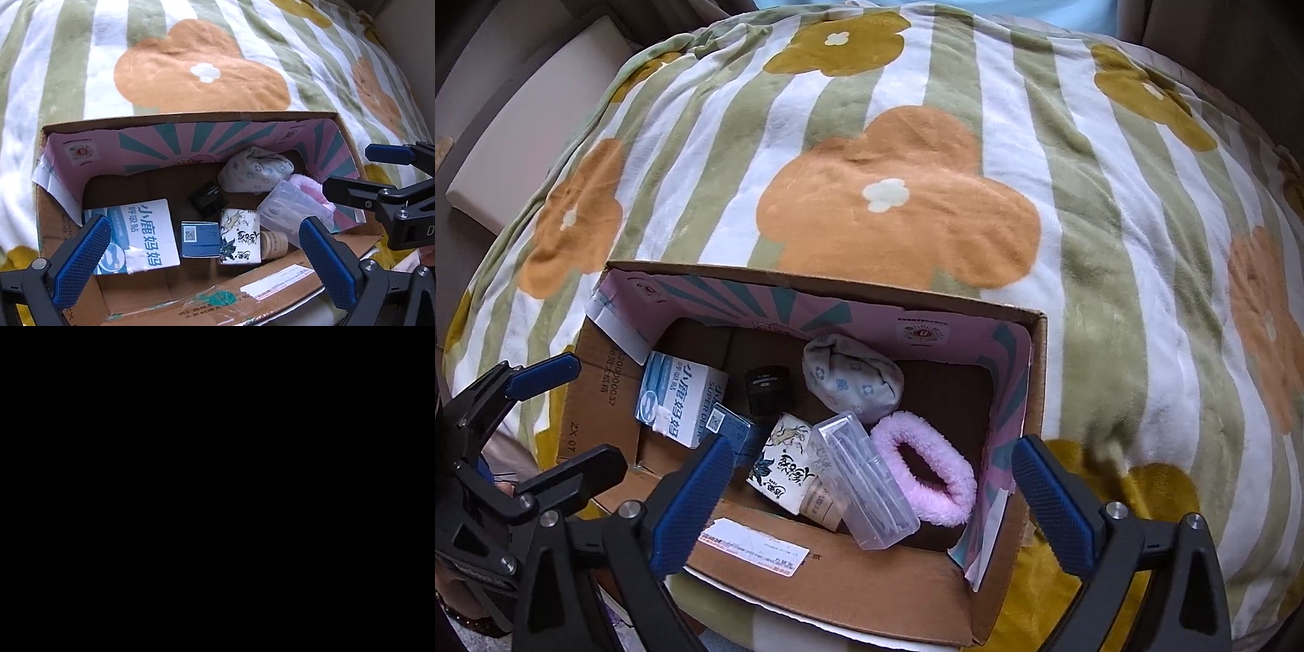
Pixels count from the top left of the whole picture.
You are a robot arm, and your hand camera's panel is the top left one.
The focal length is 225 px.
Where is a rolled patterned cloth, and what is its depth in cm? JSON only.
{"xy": [257, 169], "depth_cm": 23.2}
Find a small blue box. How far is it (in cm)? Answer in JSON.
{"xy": [200, 238], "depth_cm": 20.6}
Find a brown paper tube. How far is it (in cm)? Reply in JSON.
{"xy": [275, 244], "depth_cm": 22.8}
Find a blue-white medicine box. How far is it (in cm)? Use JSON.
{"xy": [144, 236], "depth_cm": 19.2}
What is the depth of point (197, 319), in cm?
13.8
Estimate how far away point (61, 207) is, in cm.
15.4
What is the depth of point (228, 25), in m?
0.42
